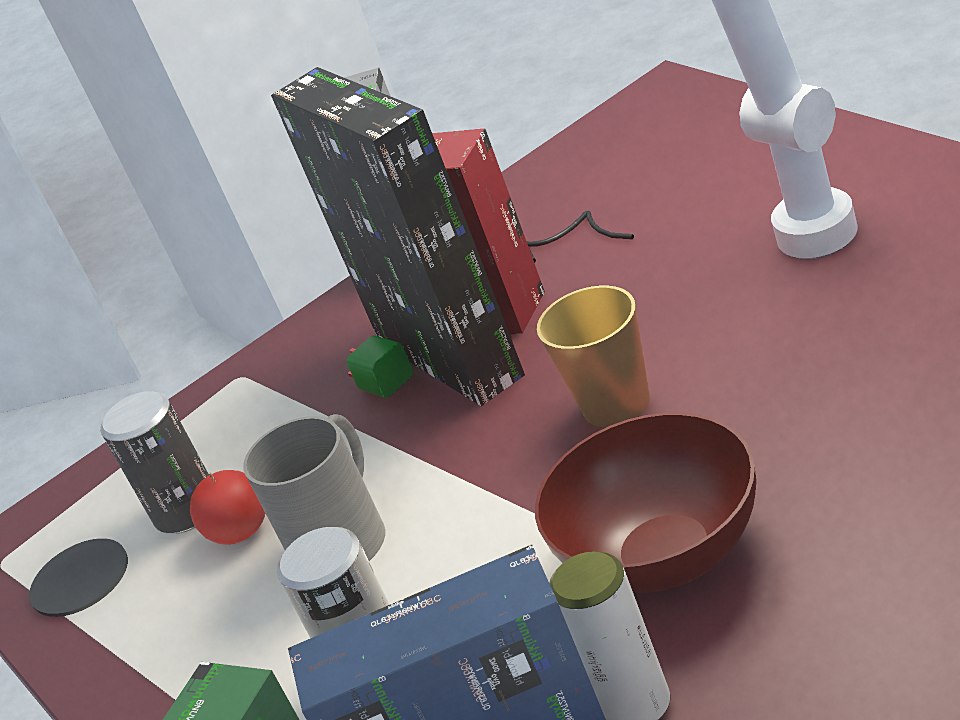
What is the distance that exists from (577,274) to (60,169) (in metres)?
2.490

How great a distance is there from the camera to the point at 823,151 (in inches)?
69.27

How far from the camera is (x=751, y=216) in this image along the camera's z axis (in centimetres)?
170.7

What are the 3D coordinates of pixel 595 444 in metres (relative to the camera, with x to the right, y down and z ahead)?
(0.093, 0.068, 1.401)

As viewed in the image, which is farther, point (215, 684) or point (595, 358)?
point (595, 358)

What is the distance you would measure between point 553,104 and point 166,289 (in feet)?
2.758

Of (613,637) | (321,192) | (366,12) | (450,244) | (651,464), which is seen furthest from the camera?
(366,12)

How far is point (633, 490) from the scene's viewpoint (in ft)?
4.620

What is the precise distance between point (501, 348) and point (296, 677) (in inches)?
22.91

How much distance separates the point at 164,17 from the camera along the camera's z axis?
2510 millimetres

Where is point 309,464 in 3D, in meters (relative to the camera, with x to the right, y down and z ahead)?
(-0.147, 0.090, 1.500)

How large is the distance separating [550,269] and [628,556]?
0.454 metres

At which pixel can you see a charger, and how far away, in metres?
(379, 366), 1.639 metres

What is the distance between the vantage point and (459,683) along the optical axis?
3.455 ft

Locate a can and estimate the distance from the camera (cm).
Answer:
[611, 637], 117.3 cm

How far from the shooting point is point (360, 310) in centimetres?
180.0

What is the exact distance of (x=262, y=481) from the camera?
4.825ft

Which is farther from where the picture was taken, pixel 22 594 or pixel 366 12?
pixel 366 12

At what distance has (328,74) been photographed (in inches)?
61.84
